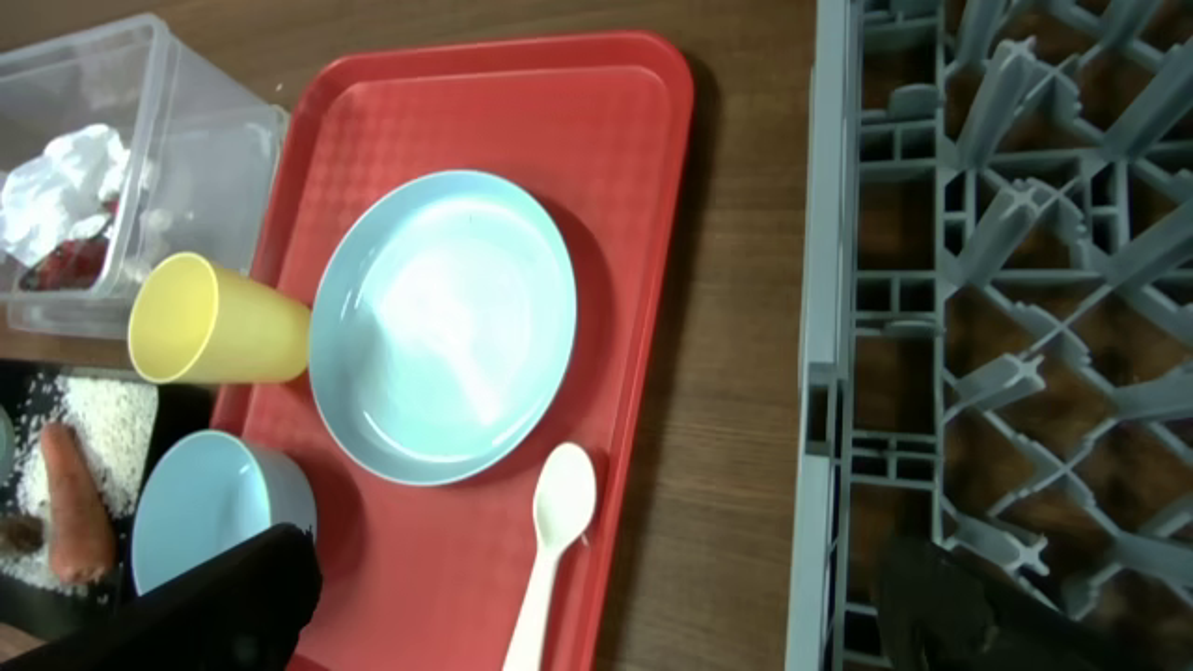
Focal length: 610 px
### Which has the narrower real-world width, the yellow cup or the plate at (444,299)?
yellow cup

### Taking the plate at (444,299) as the reference point, is the yellow cup to the right or to the left in the picture?
left

### quick one: does the yellow cup move right or left to get to the red tray at (556,112)?
right

### quick one: in the image, would the plate at (444,299) go down or up to get to the red tray at (556,112)?
up

